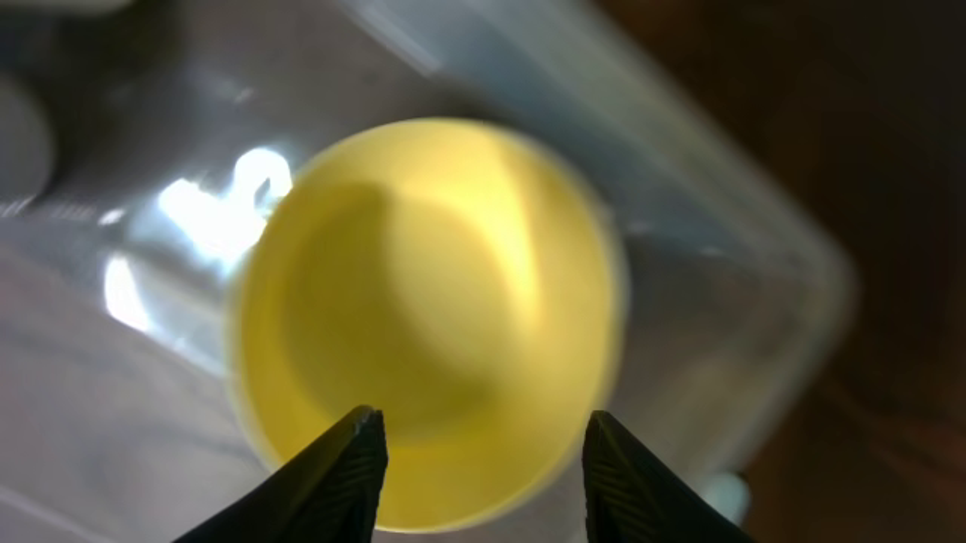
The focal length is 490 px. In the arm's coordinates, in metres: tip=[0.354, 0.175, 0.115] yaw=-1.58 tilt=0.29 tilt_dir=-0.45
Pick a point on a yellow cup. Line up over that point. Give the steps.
Yellow cup: at (427, 294)
Spot straight below the gripper: (448, 324)
Gap right in the picture ≈ -0.007 m
Gap up in the picture ≈ 0.012 m
Picture right, in the arm's axes = (cos(yaw), sin(yaw)) = (cos(-1.58), sin(-1.58)) = (-0.009, -1.000)
Picture up, in the arm's axes = (-sin(yaw), cos(yaw)) = (1.000, -0.009)
Move = gap right · picture right + gap up · picture up = -0.007 · (-0.009, -1.000) + 0.012 · (1.000, -0.009) = (0.012, 0.007) m
Goal = tip + move = (0.354, 0.175) + (0.012, 0.007) = (0.366, 0.182) m
Length of the move = √(0.012² + 0.007²) = 0.014 m
Lined up already (within 0.02 m)? 0.014 < 0.02, so yes
